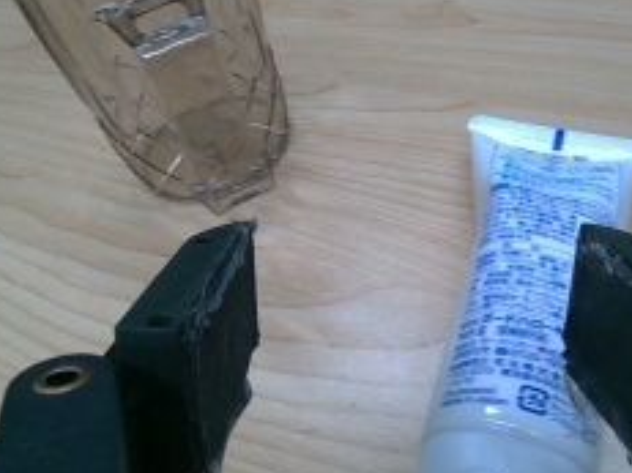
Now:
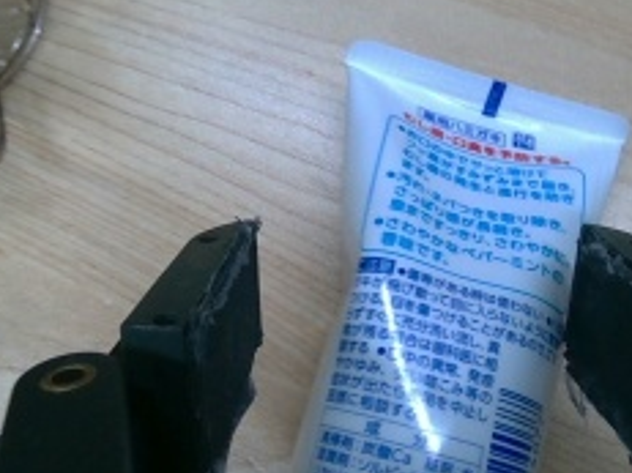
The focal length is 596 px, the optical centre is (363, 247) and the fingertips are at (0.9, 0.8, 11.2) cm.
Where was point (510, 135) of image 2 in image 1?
[571, 157]
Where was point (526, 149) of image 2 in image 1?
[582, 164]
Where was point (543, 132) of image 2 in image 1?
[591, 154]
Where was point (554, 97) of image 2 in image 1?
[596, 134]
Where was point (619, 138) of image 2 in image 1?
out of view
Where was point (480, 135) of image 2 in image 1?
[552, 159]
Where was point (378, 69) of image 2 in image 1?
[487, 129]
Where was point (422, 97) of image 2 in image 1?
[515, 141]
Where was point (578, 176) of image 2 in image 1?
[617, 178]
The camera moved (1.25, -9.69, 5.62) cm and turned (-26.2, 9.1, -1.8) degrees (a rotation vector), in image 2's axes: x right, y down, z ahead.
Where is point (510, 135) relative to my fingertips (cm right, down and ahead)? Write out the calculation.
In image 1: (571, 157)
Lens distortion: small
Without the rotation = (571, 157) rotated by (26.2, -9.1, 1.8) degrees = (505, -148)
Shift in y = -148 - 135 = -283 px
Pixels from centre = -148 - 247 = -395 px
Depth = (focal length * move down - pixels from centre * move ahead) / shift = (596 * (-9.69) - (-395) * 5.62) / (-283) = (-5775.24 - (-2219.9)) / (-283) = -3555.34 / (-283) = 12.6 cm
Right of the camera = (x - centre x) * depth / focal length = (510 - 363) * 12.6 / 596 = 3.1 cm
Down from the camera = (y - centre y) * depth / focal length = (135 - 247) * 12.6 / 596 = -2.4 cm
Offset = (right, down, depth) - fingertips = (3.1, -2.4, 12.6) - (0.9, 0.8, 11.2) = (2.2, -3.2, 1.4) cm
Between the fingers? no
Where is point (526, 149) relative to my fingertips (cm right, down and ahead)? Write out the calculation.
In image 1: (582, 164)
Lens distortion: small
Without the rotation = (582, 164) rotated by (26.2, -9.1, 1.8) degrees = (516, -137)
Shift in y = -137 - 149 = -286 px
Pixels from centre = -137 - 247 = -384 px
Depth = (focal length * move down - pixels from centre * move ahead) / shift = (596 * (-9.69) - (-384) * 5.62) / (-286) = (-5775.24 - (-2158.08)) / (-286) = -3617.16 / (-286) = 12.6 cm
Right of the camera = (x - centre x) * depth / focal length = (526 - 363) * 12.6 / 596 = 3.4 cm
Down from the camera = (y - centre y) * depth / focal length = (149 - 247) * 12.6 / 596 = -2.1 cm
Offset = (right, down, depth) - fingertips = (3.4, -2.1, 12.6) - (0.9, 0.8, 11.2) = (2.5, -2.9, 1.4) cm
Between the fingers? no
